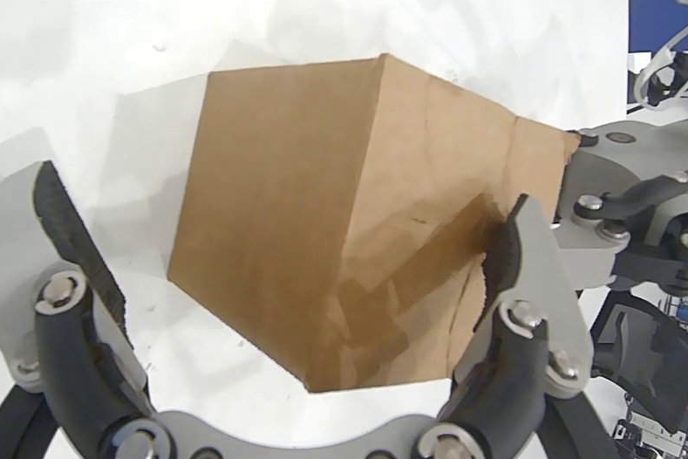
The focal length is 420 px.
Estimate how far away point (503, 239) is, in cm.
10.3
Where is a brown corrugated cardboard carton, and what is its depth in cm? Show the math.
Location: (345, 195)
Edges: (284, 366), (414, 67)
Size in pixels = sqrt((414 - 284)**2 + (366 - 67)**2) = 326 px
Actual size ~ 7.8 cm
Depth = focal length * actual size / size in pixels = 420 * 7.8 / 326 = 10.0 cm
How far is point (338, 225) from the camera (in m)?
0.09
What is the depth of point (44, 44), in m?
0.12
